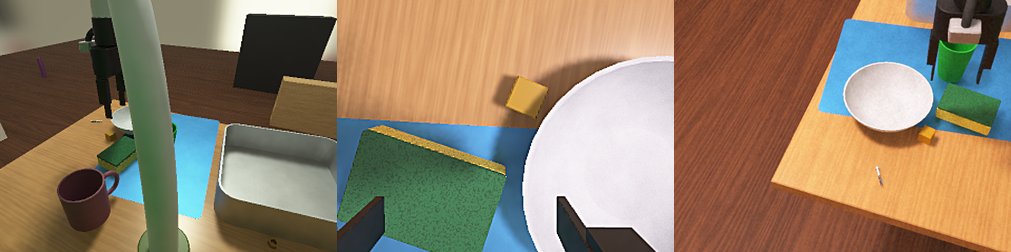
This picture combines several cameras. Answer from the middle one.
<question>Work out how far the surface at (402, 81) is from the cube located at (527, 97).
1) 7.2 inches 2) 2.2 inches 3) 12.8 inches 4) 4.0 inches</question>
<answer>4</answer>
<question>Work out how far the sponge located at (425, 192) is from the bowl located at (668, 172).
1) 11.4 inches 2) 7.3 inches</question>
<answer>2</answer>
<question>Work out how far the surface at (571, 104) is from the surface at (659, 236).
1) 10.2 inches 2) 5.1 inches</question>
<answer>2</answer>
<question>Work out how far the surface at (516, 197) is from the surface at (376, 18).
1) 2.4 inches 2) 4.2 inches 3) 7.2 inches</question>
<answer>3</answer>
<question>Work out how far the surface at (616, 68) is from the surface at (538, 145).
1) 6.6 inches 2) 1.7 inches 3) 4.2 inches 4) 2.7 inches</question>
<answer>4</answer>
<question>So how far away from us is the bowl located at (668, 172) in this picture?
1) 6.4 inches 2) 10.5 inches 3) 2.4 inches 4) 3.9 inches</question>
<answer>2</answer>
